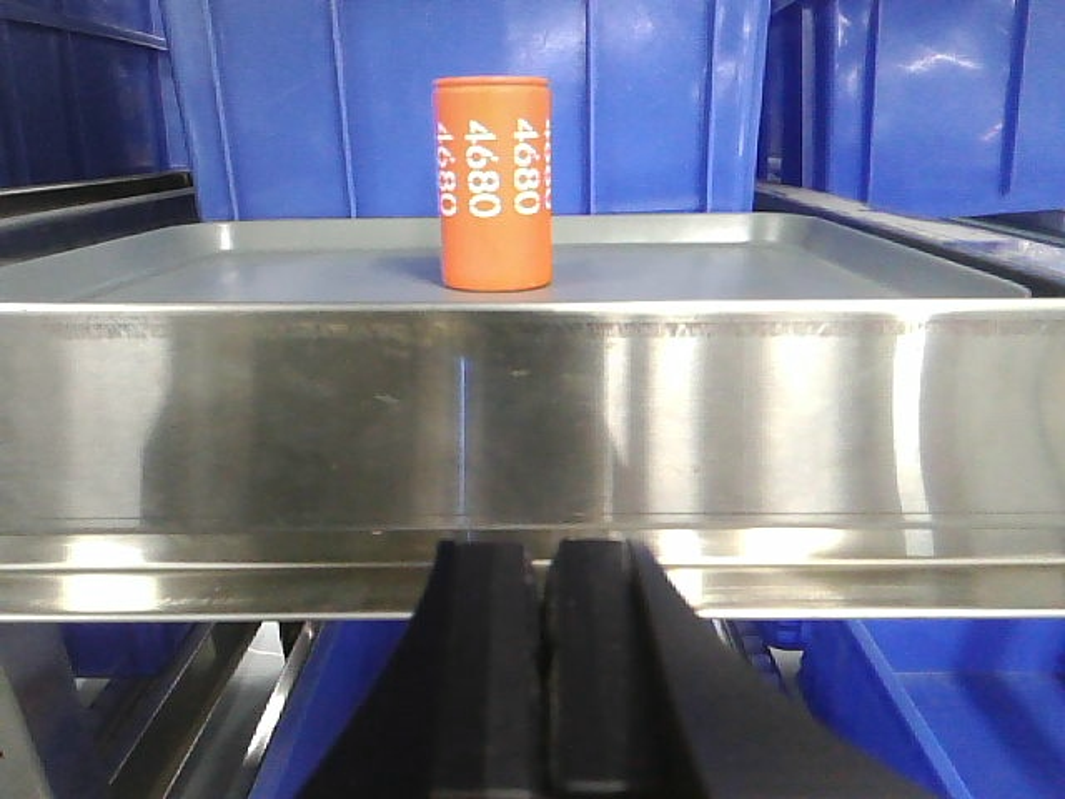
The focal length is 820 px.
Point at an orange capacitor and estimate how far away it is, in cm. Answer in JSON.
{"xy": [493, 117], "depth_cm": 30.2}
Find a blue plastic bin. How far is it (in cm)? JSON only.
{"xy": [305, 95], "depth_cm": 45.0}
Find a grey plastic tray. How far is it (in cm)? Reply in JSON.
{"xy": [663, 257], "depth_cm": 42.4}
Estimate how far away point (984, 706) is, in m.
0.859
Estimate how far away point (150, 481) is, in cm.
24.0
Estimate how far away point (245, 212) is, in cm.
47.0
